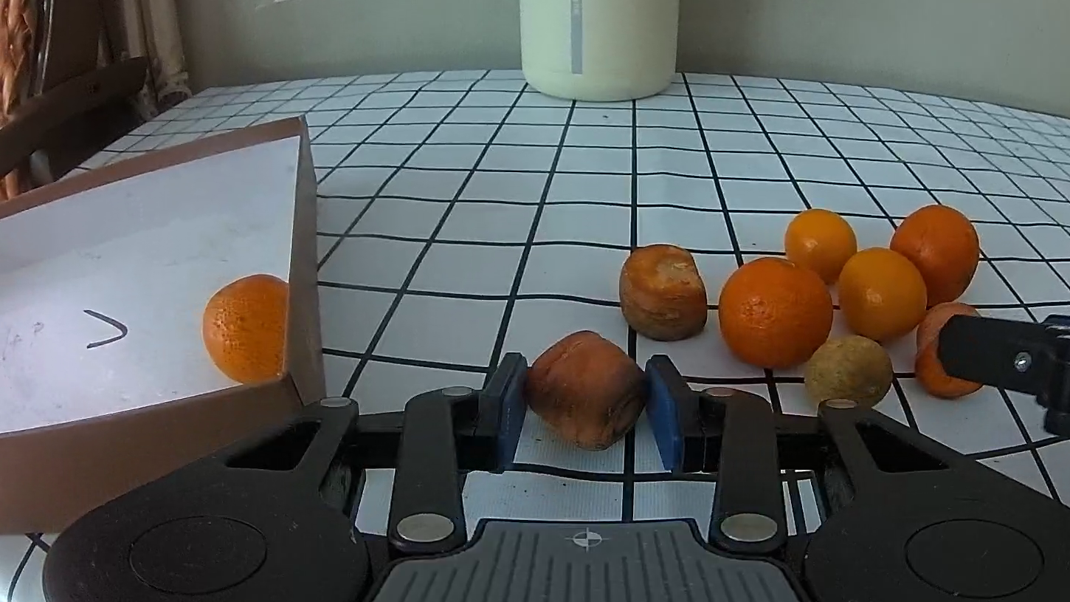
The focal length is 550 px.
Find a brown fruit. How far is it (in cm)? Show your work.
Pixel: (586, 387)
Edge pixels: (547, 349), (627, 430)
Size in the image = sqrt((627 - 547)^2 + (430 - 349)^2) = 114 px
Actual size: about 3.0 cm
Distance = focal length * actual size / size in the image = 550 * 3.0 / 114 = 14.5 cm
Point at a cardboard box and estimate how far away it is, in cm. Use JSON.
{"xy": [127, 247], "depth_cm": 23.4}
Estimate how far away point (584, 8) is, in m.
0.387
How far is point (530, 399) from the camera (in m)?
0.140
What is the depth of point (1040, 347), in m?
0.092
